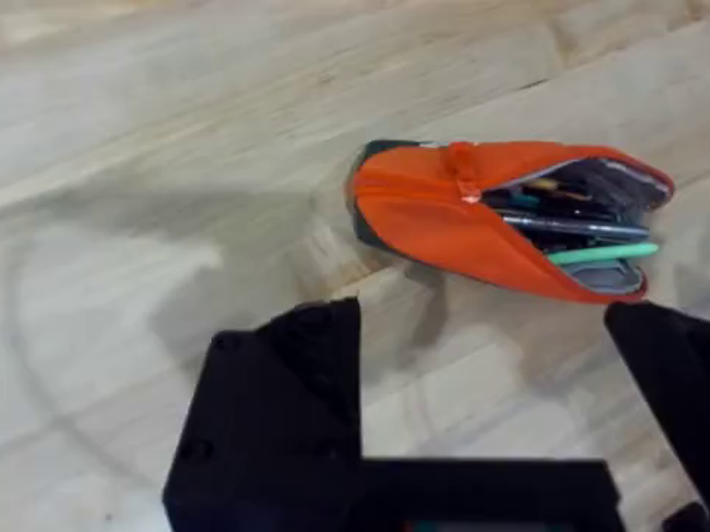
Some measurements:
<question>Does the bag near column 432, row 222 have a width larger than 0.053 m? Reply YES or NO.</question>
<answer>YES</answer>
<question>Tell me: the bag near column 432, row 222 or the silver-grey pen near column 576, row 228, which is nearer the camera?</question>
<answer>Going with the bag.</answer>
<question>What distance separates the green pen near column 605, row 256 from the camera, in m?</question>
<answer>0.409 m or so.</answer>
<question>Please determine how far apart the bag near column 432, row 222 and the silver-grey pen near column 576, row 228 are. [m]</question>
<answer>About 0.125 m apart.</answer>
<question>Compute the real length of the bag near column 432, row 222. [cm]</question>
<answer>I make the bag near column 432, row 222 about 23.2 cm.</answer>
